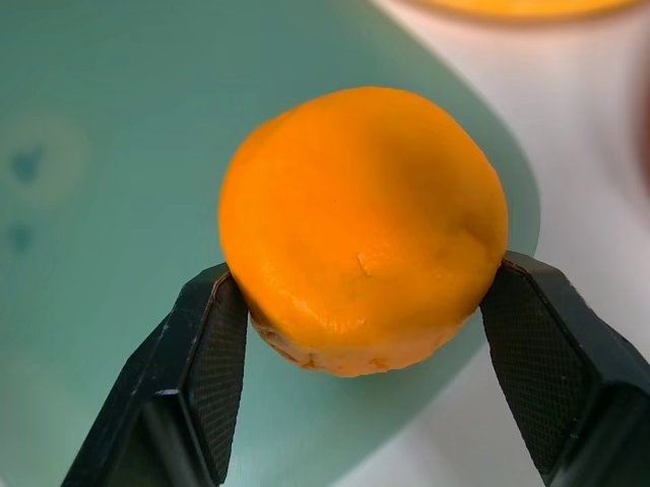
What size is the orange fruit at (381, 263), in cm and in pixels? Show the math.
Real size ≈ 6.1 cm
Edge pixels: (312, 99), (422, 360)
Size in the image = √((422 - 312)² + (360 - 99)²) = 283 px
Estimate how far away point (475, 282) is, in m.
0.08
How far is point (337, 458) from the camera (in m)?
0.13
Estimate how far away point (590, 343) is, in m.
0.06
